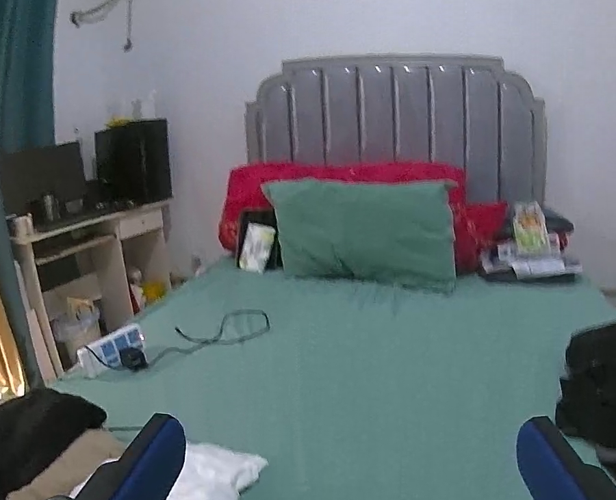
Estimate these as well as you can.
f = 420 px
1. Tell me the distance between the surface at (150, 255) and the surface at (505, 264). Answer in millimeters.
around 1752 mm
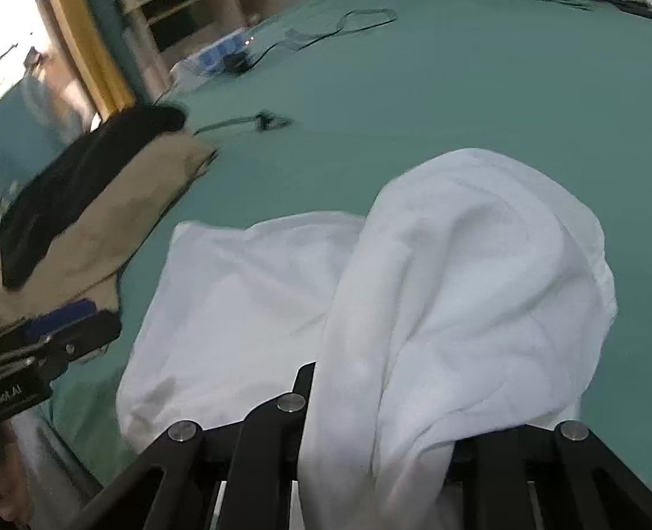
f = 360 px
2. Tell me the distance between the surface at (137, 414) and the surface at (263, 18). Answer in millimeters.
around 2062 mm
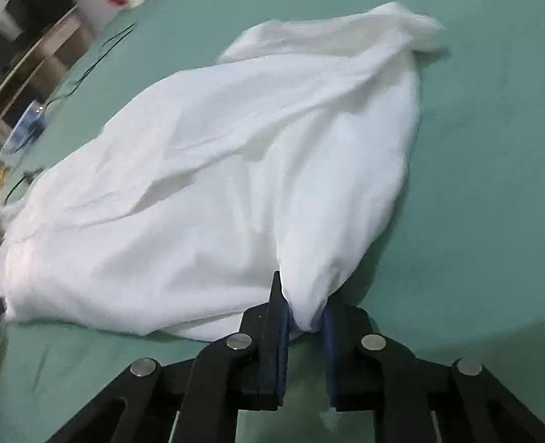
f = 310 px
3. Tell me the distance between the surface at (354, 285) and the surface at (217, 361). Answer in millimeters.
around 64 mm
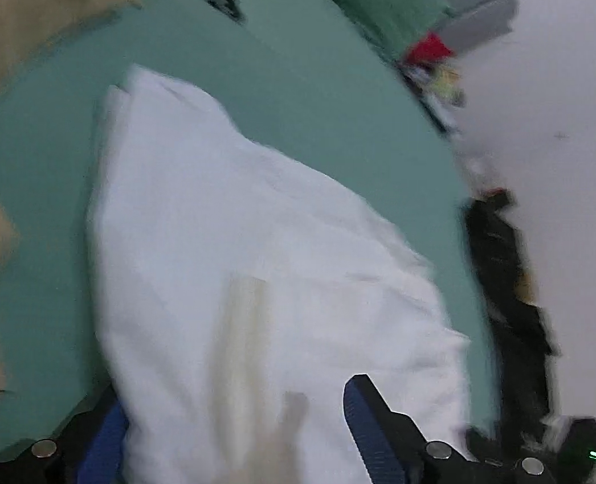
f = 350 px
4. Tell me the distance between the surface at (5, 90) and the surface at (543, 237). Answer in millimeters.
around 2596 mm
